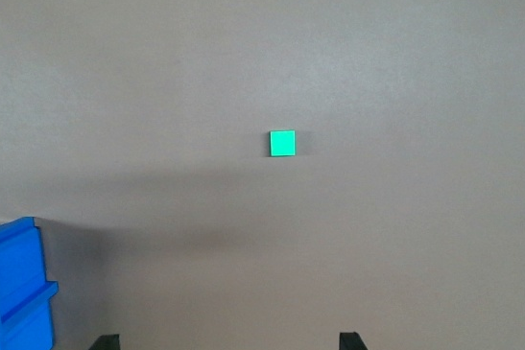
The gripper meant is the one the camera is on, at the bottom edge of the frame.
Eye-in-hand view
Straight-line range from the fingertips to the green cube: 41.7 cm.
